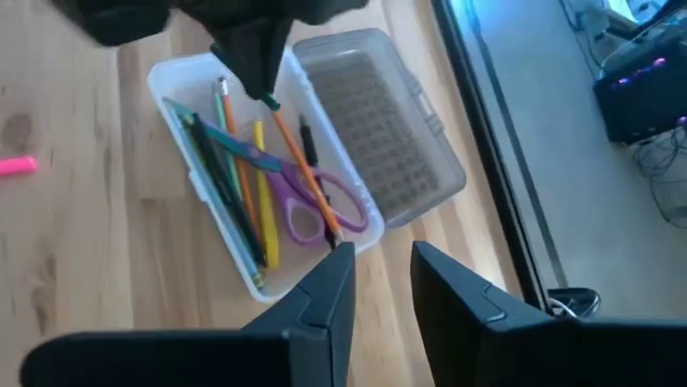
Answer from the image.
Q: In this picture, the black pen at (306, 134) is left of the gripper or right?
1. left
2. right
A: 1
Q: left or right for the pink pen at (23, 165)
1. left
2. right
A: 1
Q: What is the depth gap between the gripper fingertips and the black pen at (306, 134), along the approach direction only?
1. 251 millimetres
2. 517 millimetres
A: 1
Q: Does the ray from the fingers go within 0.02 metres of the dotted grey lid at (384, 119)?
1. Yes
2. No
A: 2
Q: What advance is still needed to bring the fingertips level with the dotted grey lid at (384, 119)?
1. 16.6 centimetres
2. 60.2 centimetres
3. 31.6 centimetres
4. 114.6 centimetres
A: 3
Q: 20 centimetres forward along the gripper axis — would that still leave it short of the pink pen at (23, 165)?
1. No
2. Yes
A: 1
